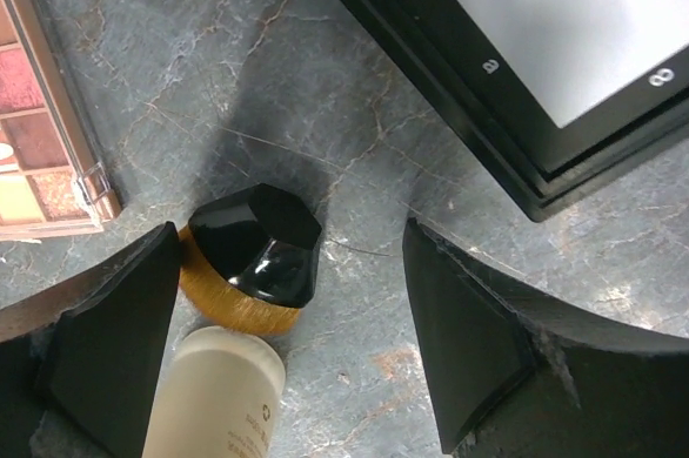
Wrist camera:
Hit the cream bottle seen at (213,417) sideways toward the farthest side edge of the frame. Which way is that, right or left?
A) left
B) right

B)

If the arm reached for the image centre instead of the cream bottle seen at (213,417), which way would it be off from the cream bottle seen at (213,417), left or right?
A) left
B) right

B)

